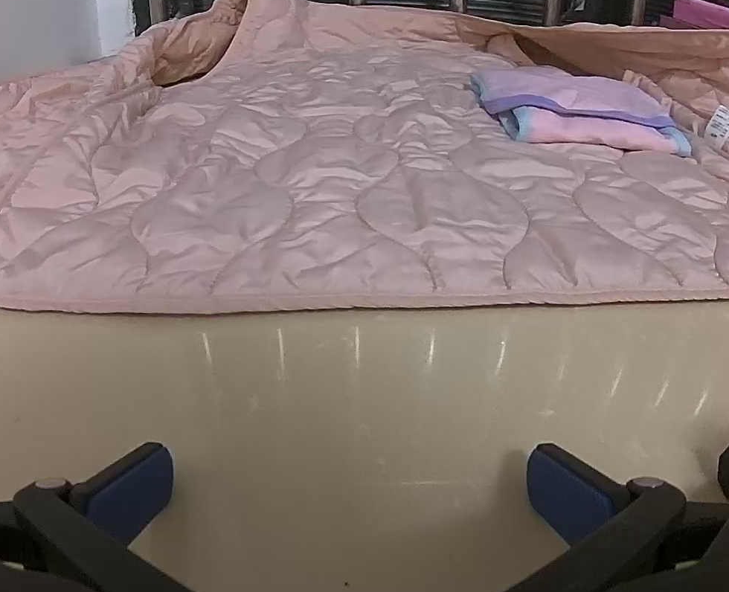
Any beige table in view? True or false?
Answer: true
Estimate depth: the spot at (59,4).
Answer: 59.6cm.
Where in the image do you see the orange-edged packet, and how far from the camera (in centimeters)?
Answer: No orange-edged packet in view, so I can't say.
